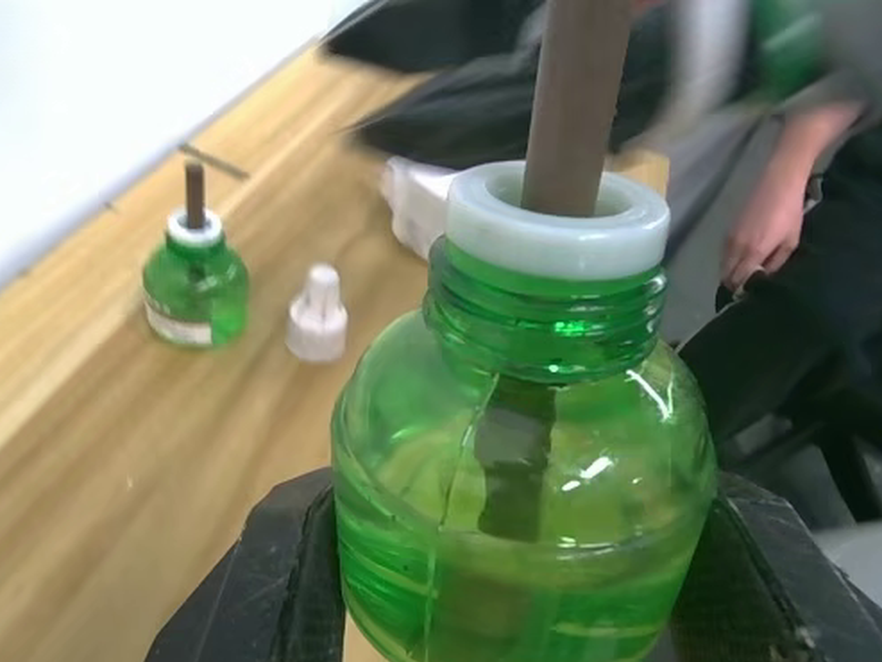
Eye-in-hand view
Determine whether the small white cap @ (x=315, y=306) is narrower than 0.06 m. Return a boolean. True
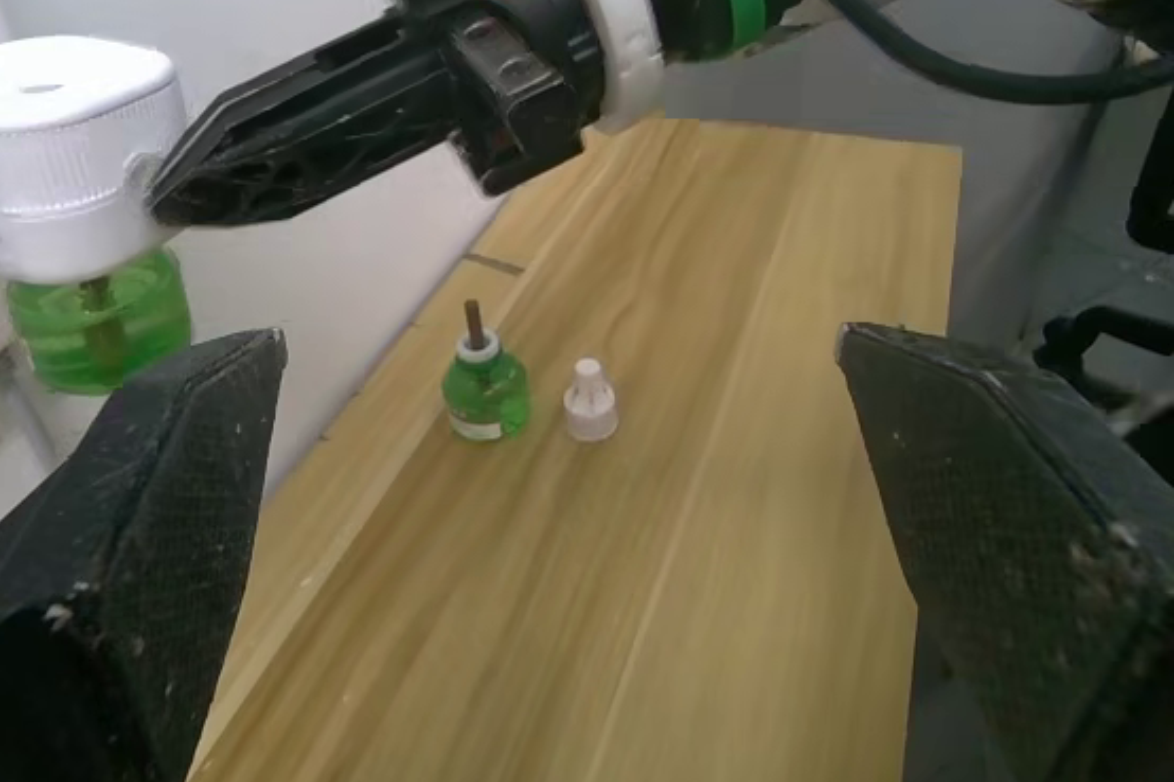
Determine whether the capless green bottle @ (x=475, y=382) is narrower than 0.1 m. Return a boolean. True
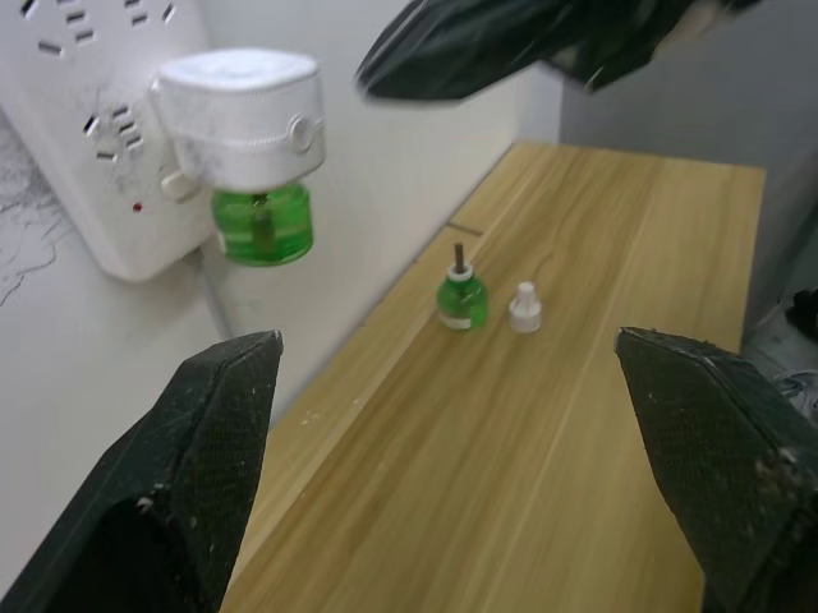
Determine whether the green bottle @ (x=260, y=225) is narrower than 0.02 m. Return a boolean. False
